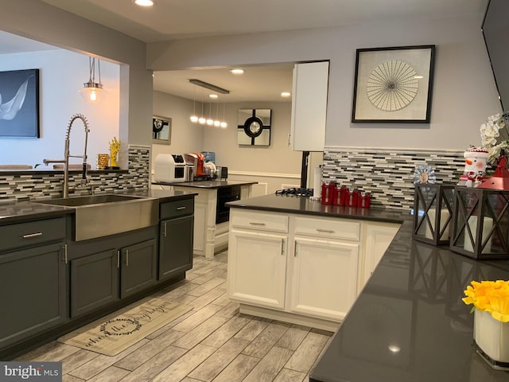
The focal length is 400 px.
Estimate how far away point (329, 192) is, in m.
3.238
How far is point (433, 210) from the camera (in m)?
1.733
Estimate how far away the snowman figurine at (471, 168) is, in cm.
181.7
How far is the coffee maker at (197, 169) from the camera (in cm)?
553.7
